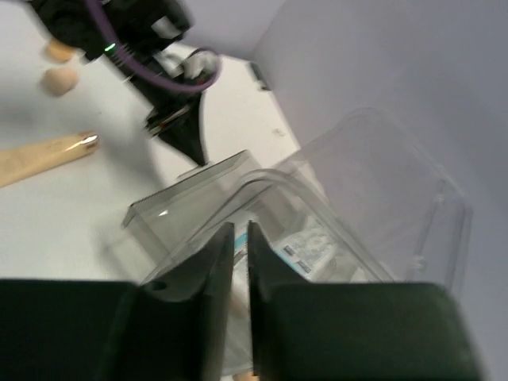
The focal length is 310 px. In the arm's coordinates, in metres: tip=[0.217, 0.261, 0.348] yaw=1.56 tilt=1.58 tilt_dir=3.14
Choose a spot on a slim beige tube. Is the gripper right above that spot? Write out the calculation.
Slim beige tube: pixel (25, 162)
Going straight down, the gripper lands at: (97, 358)
Error right in the picture ≈ -0.168 m
Error up in the picture ≈ 0.216 m
Picture right, in the arm's axes = (cos(yaw), sin(yaw)) = (cos(1.56), sin(1.56)) = (0.011, 1.000)
Picture up, in the arm's axes = (-sin(yaw), cos(yaw)) = (-1.000, 0.011)
Move = error right · picture right + error up · picture up = -0.168 · (0.011, 1.000) + 0.216 · (-1.000, 0.011) = (-0.218, -0.166) m
Target = tip + move = (0.217, 0.261) + (-0.218, -0.166) = (-0.001, 0.095) m
Length of the move = √((-0.218)² + (-0.166)²) = 0.274 m
Lined up (within 0.02 m)? 0.274 ≥ 0.02, so no
